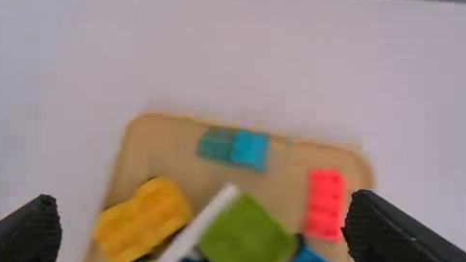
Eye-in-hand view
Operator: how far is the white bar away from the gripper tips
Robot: The white bar is 26.8 cm away.
